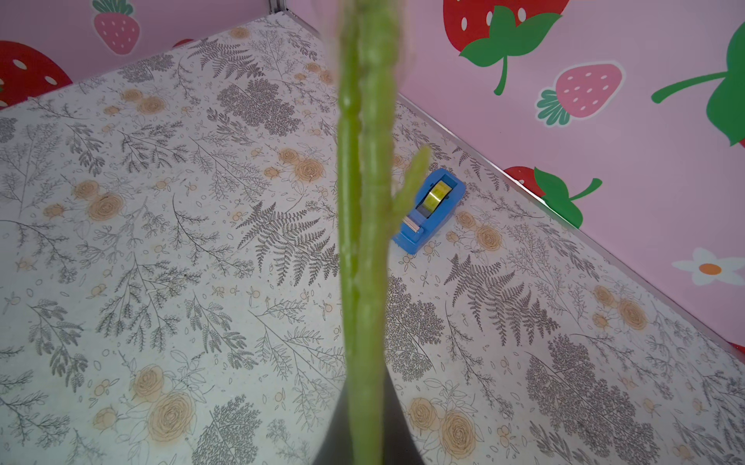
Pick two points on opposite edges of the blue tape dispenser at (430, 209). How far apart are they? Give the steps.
Real size ≈ 12.6 cm
Edge pixels: (405, 250), (453, 174)
Apparent size = √((453 − 405)² + (250 − 174)²) = 90 px
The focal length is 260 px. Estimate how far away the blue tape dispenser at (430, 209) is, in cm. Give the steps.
Distance from the camera = focal length × real size ÷ apparent size = 260 × 12.6 ÷ 90 = 36.4 cm
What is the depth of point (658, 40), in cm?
28.1
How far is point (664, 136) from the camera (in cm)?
31.9
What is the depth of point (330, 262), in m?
0.348
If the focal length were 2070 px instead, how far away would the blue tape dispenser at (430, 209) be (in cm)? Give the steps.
Distance from the camera = focal length × real size ÷ apparent size = 2070 × 12.6 ÷ 90 = 289.8 cm
